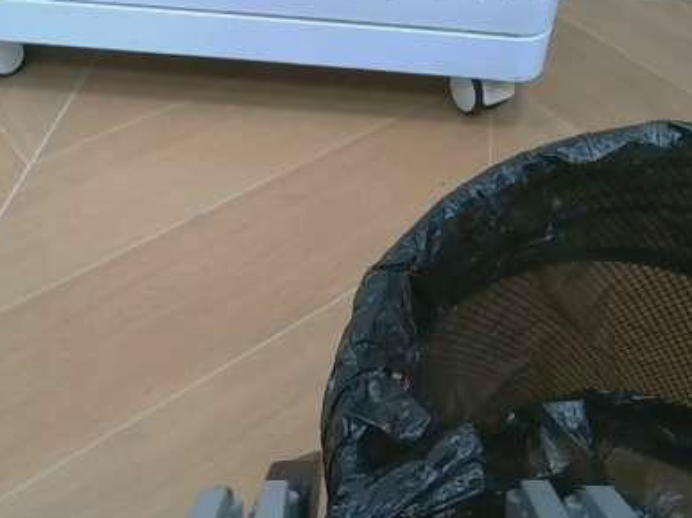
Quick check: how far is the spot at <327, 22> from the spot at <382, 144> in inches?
4.4 inches
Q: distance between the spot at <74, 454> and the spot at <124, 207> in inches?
8.6 inches
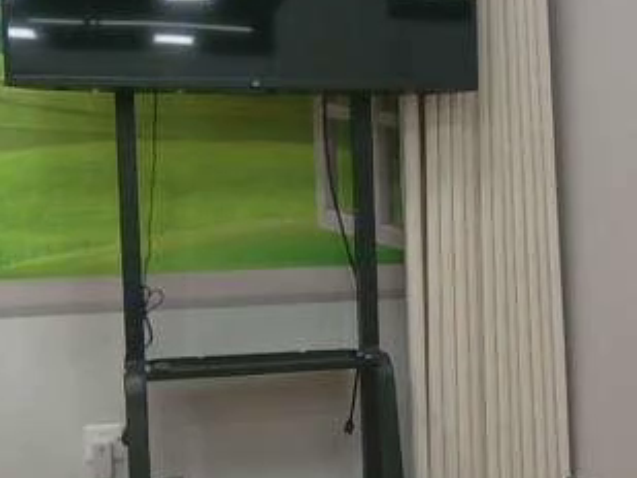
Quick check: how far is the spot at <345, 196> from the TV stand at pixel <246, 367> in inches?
20.6 inches
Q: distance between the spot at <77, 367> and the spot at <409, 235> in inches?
31.7 inches
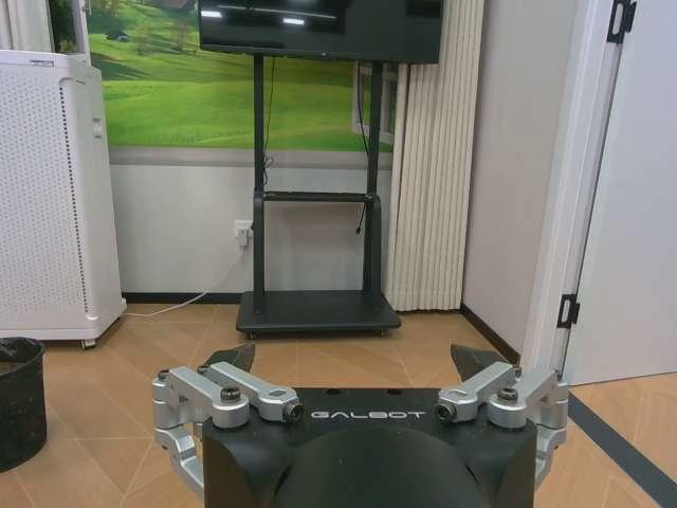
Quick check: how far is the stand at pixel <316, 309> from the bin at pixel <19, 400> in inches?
43.7 inches
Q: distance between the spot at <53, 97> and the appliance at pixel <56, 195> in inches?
12.5 inches
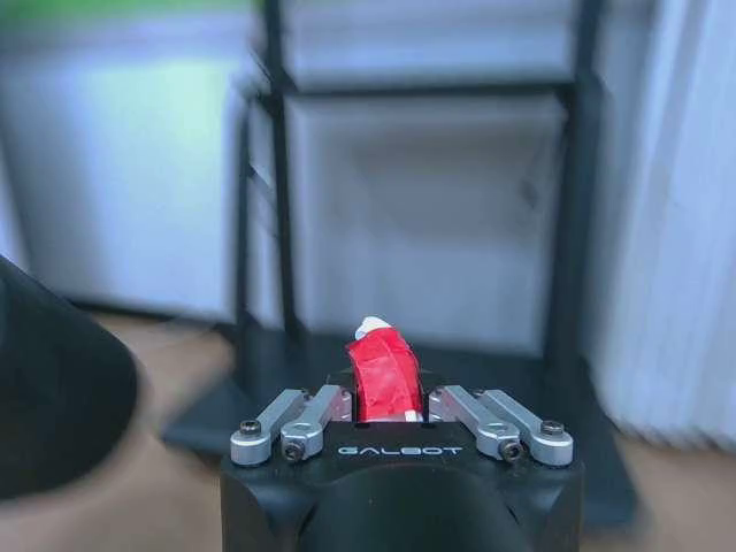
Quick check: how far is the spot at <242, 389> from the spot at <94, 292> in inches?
30.7 inches
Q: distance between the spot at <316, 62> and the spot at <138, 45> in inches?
16.7 inches
